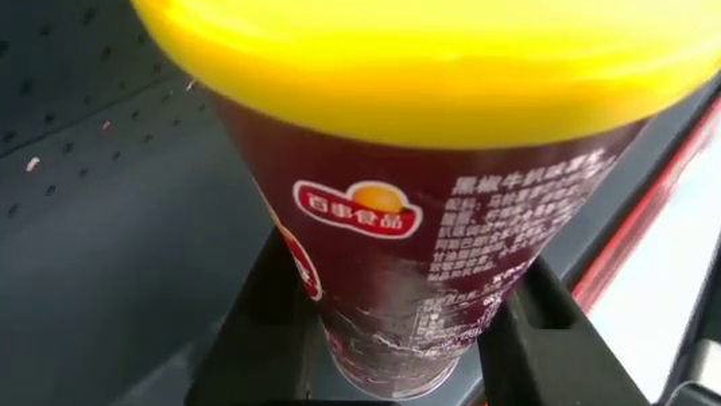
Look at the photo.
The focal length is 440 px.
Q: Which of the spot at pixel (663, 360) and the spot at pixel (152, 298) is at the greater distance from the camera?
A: the spot at pixel (663, 360)
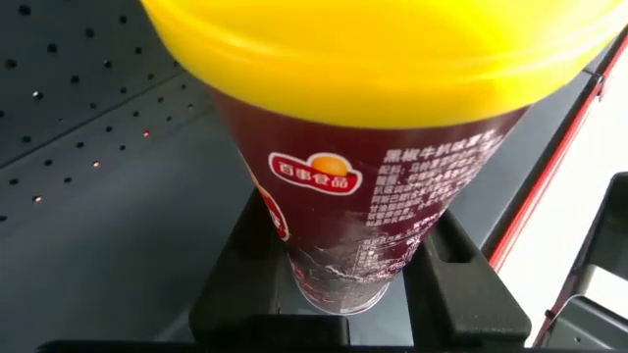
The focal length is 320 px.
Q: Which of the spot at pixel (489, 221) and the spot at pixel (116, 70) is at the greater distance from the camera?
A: the spot at pixel (489, 221)
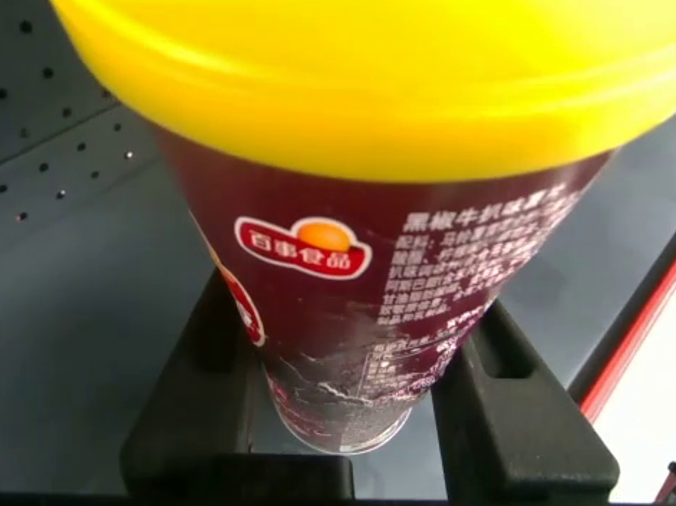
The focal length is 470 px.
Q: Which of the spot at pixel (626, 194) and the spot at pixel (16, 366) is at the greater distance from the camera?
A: the spot at pixel (626, 194)
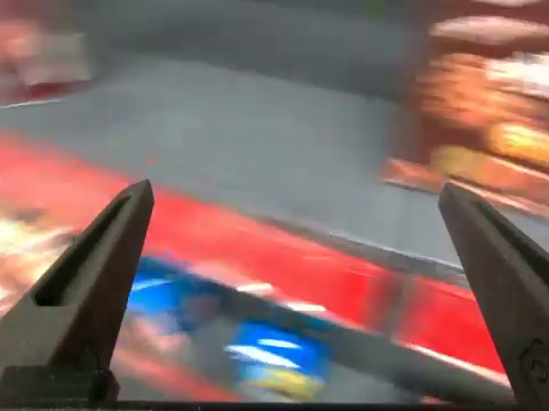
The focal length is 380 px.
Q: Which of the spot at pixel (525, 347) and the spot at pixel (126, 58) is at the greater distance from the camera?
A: the spot at pixel (126, 58)
